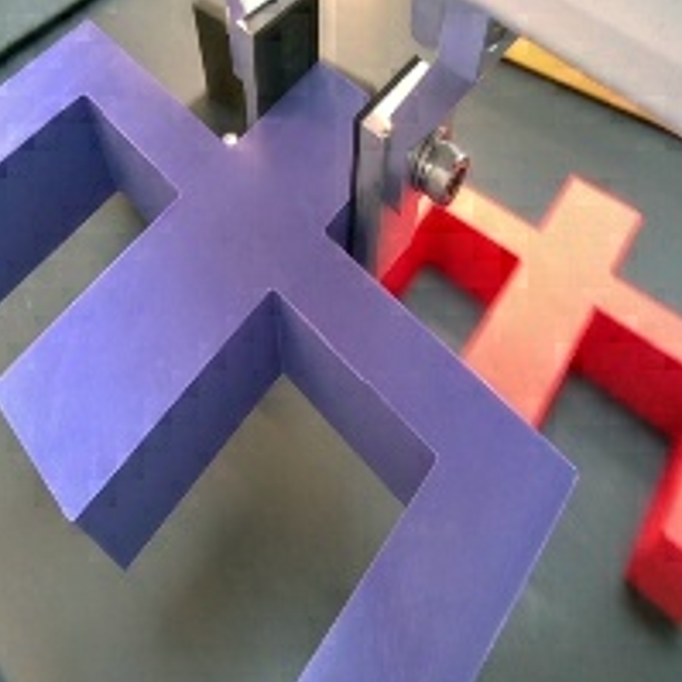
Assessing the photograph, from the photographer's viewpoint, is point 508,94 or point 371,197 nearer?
point 371,197

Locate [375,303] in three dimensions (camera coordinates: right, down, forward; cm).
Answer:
(0.7, -0.6, 11.9)

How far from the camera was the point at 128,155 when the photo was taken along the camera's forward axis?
0.475ft

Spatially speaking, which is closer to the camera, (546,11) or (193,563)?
(546,11)

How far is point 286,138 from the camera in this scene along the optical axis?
13.9 centimetres

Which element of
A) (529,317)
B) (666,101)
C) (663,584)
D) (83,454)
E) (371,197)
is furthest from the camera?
(529,317)

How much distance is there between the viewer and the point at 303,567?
0.651 feet

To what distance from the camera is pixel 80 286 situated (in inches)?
10.25

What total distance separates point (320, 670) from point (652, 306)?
0.181 meters

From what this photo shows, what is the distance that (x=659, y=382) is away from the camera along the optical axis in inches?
8.34

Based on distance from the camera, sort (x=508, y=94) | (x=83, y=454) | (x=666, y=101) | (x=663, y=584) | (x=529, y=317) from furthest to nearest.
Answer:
(x=508, y=94)
(x=529, y=317)
(x=663, y=584)
(x=83, y=454)
(x=666, y=101)

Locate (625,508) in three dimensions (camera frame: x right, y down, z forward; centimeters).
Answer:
(10.6, 4.7, 20.9)

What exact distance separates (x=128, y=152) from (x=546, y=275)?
0.532 feet

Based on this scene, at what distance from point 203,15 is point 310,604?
23.6 cm

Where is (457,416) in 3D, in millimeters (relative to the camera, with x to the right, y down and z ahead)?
(23, 11, 108)

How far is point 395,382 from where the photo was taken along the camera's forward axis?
4.39 inches

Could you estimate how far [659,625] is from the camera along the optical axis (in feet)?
0.625

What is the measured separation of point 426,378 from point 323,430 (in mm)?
117

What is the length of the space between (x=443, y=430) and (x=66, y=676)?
155 mm

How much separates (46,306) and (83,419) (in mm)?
178

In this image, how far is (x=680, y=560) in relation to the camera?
0.572ft

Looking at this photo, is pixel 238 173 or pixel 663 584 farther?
pixel 663 584

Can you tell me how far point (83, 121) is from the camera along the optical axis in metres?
0.150
